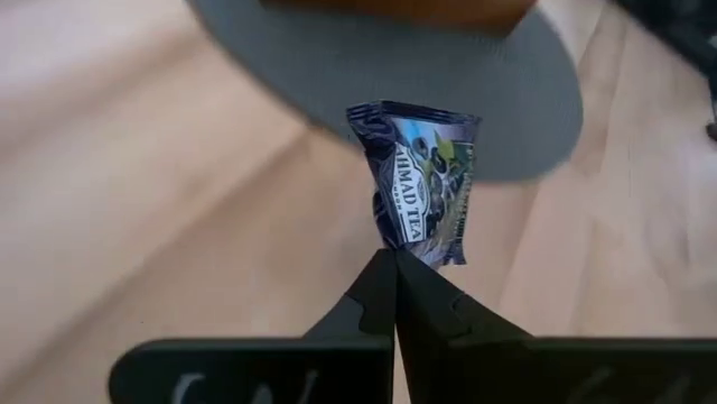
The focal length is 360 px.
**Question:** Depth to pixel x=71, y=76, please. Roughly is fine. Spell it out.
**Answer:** One hundred fifty-six millimetres.

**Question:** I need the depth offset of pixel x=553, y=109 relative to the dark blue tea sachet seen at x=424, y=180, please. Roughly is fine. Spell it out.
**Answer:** One hundred ninety-four millimetres.

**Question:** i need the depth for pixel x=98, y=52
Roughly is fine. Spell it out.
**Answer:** One hundred sixty-seven millimetres.

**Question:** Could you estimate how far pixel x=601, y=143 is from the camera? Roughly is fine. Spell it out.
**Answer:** Three hundred twenty-one millimetres.

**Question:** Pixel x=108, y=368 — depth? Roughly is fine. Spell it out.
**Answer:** One hundred seventeen millimetres.

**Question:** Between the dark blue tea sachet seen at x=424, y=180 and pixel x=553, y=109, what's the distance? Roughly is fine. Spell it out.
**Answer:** Two hundred fifty-four millimetres.

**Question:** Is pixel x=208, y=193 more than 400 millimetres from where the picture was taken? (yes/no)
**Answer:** No.

